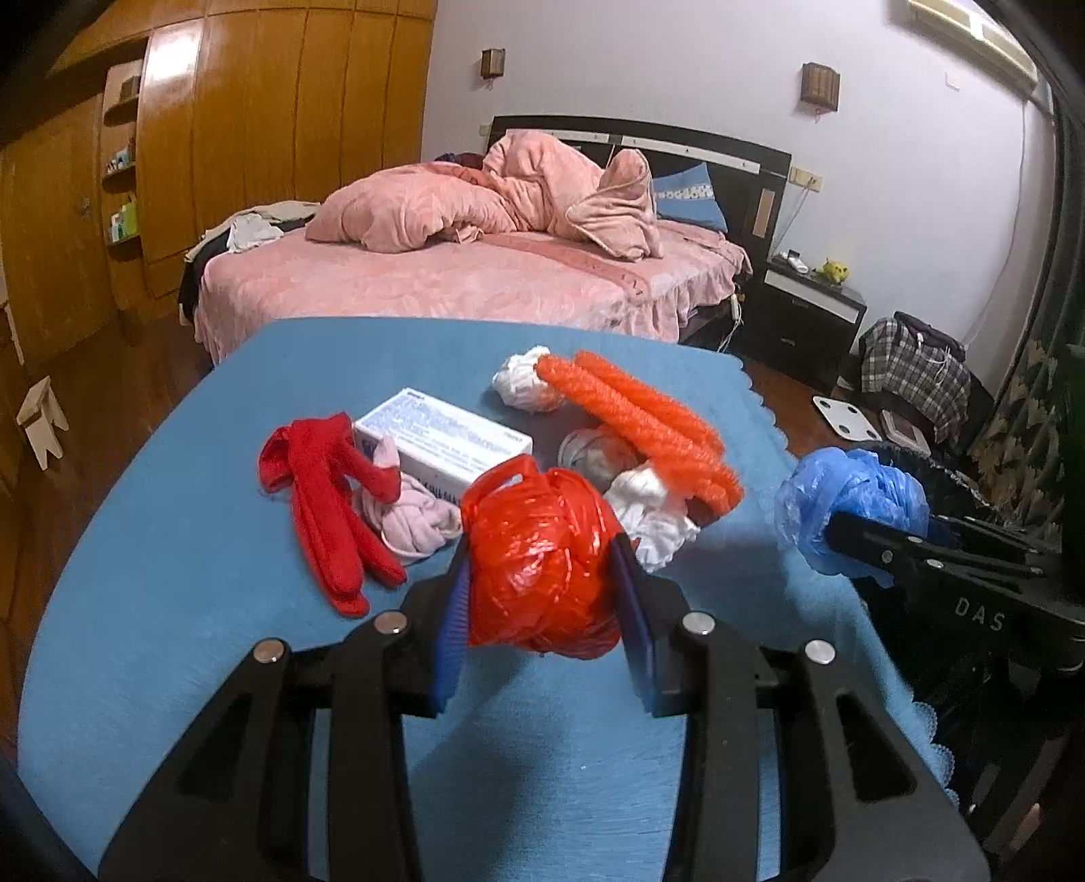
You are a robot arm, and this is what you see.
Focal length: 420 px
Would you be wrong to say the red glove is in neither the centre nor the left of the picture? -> yes
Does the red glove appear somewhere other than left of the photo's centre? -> no
